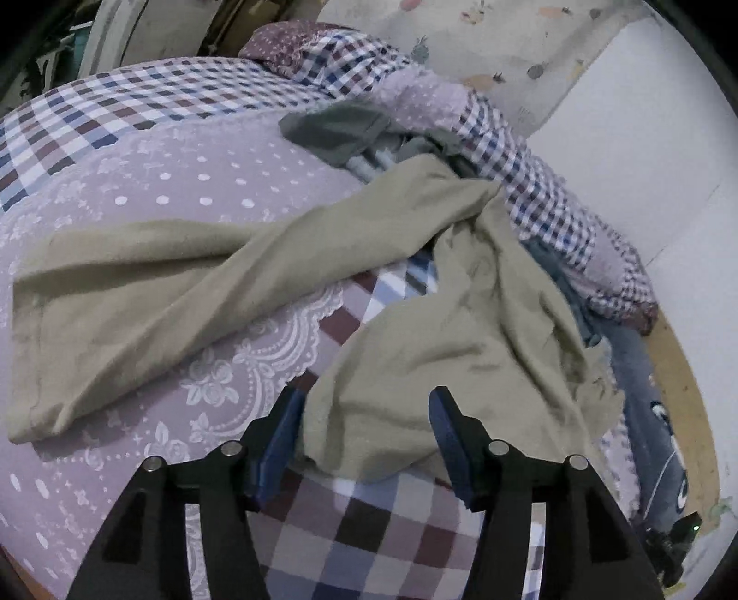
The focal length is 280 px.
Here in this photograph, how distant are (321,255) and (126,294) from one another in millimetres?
111

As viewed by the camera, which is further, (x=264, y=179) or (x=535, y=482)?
(x=264, y=179)

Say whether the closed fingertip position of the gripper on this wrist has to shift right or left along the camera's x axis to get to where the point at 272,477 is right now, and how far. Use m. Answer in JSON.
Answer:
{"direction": "left", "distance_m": 0.027}

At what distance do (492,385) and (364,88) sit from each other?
719 millimetres

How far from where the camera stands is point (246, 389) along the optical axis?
0.118 meters

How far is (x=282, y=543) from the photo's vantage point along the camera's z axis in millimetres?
91

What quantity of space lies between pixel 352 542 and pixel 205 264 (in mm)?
155

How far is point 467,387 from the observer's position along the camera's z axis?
183 millimetres

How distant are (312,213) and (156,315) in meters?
0.121

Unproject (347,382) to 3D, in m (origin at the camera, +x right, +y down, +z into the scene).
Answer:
(-0.008, 0.031, 0.141)

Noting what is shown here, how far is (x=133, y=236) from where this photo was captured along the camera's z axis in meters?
0.097

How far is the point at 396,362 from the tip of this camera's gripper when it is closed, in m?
0.037

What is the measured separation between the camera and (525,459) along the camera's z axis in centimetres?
6.6

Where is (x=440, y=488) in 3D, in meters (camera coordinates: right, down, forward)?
(0.045, 0.099, 0.143)

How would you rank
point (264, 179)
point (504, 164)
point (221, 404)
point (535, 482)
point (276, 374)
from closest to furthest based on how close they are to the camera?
point (535, 482) → point (221, 404) → point (276, 374) → point (264, 179) → point (504, 164)

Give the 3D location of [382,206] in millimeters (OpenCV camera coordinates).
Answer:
(18, -113, 268)

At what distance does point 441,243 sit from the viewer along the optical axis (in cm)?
28.9

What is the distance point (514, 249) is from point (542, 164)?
809 mm

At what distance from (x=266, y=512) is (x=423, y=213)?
28.6 cm

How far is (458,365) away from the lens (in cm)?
19.0

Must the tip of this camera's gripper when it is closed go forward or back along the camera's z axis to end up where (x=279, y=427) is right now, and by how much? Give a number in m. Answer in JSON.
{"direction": "back", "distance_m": 0.045}

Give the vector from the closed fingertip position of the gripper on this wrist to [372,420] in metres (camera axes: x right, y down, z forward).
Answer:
(0.005, 0.016, 0.009)

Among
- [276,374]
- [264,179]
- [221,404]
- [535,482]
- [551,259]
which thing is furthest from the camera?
[551,259]

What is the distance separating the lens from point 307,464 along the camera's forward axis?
116mm

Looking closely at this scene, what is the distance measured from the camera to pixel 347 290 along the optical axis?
7.16 inches

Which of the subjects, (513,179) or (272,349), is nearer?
(272,349)

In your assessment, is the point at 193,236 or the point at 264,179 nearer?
the point at 193,236
